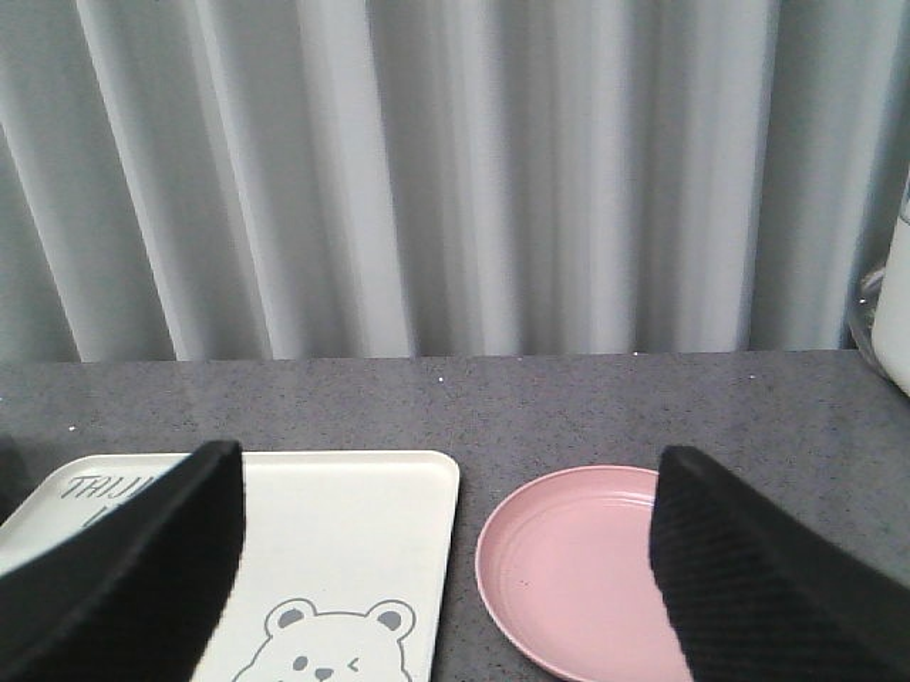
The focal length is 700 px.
In 3D, how far are the fingertips from the pink plate? Give it in inches. Roughly is fine.
16 in in a straight line.

